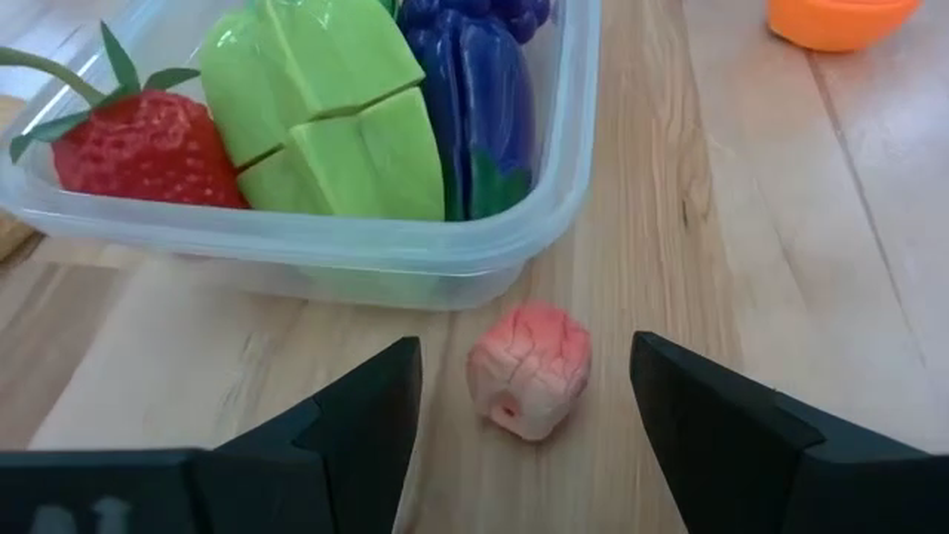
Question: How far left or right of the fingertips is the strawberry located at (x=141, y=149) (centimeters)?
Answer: Left 7.7 cm.

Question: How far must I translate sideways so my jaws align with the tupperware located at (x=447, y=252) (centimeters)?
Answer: Left 1.6 cm.

